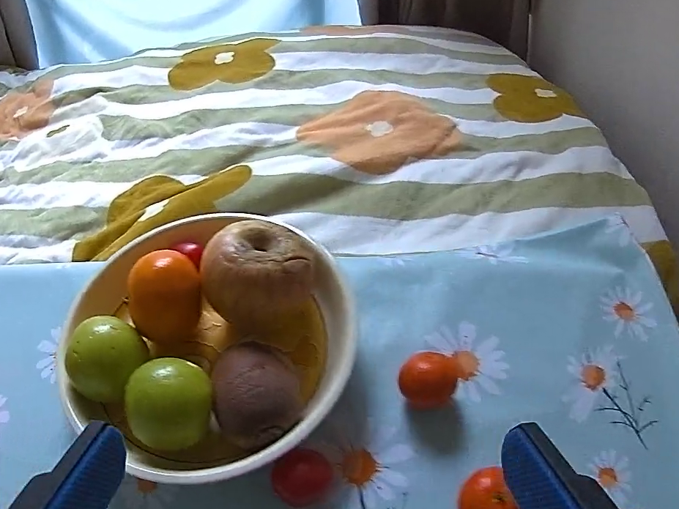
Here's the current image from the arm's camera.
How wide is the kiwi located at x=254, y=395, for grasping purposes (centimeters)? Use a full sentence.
The real width of the kiwi located at x=254, y=395 is roughly 5 centimeters.
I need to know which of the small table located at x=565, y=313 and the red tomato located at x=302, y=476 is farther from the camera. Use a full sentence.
As for the small table located at x=565, y=313 and the red tomato located at x=302, y=476, the farther away is the small table.
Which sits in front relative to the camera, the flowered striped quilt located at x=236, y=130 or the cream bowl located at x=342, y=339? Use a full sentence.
Of the cream bowl located at x=342, y=339 and the flowered striped quilt located at x=236, y=130, the one nearer the lens is the cream bowl.
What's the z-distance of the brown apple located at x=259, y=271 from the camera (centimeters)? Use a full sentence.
In camera coordinates, the brown apple located at x=259, y=271 has a depth of 25 centimeters.
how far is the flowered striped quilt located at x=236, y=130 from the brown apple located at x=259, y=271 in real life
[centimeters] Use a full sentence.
Measured in 3D, the distance from the brown apple located at x=259, y=271 to the flowered striped quilt located at x=236, y=130 is 62 centimeters.
